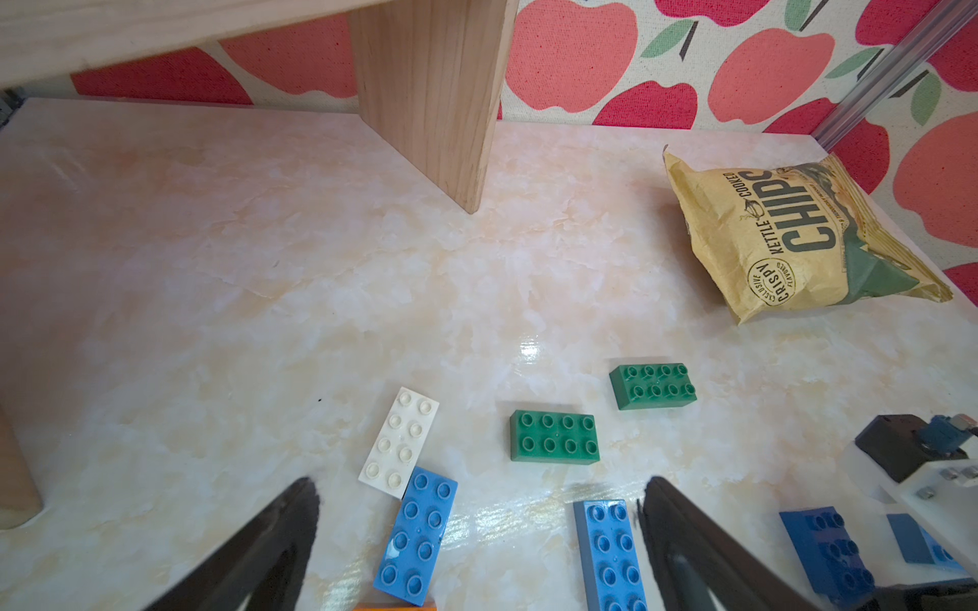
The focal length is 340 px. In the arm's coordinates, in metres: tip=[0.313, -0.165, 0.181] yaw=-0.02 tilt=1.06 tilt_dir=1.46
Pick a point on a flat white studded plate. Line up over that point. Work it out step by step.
Flat white studded plate: pixel (399, 441)
Going straight down, the gripper lands at: (445, 520)
Error right in the picture ≈ -0.034 m
Error up in the picture ≈ 0.043 m
Picture right, in the arm's axes = (cos(yaw), sin(yaw)) = (cos(-0.02), sin(-0.02)) = (1.000, -0.020)
Picture up, in the arm's axes = (-sin(yaw), cos(yaw)) = (0.020, 1.000)
Move = error right * picture right + error up * picture up = -0.034 * (1.000, -0.020) + 0.043 * (0.020, 1.000) = (-0.033, 0.044) m
Target = tip + move = (0.313, -0.165) + (-0.033, 0.044) = (0.280, -0.121) m
Length of the move = sqrt((-0.033)^2 + 0.044^2) = 0.055 m
Lined up before moving (within 0.02 m)? 0.055 >= 0.02, so no
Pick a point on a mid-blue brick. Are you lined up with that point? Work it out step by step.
Mid-blue brick: pixel (417, 534)
Going straight down, the gripper lands at: (445, 520)
Error right in the picture ≈ -0.017 m
Error up in the picture ≈ -0.007 m
Picture right, in the arm's axes = (cos(yaw), sin(yaw)) = (cos(-0.02), sin(-0.02)) = (1.000, -0.020)
Picture up, in the arm's axes = (-sin(yaw), cos(yaw)) = (0.020, 1.000)
Move = error right * picture right + error up * picture up = -0.017 * (1.000, -0.020) + (-0.007) * (0.020, 1.000) = (-0.017, -0.007) m
Target = tip + move = (0.313, -0.165) + (-0.017, -0.007) = (0.296, -0.172) m
Length of the move = sqrt((-0.017)^2 + (-0.007)^2) = 0.018 m
Lined up (within 0.02 m)? 0.018 < 0.02, so yes
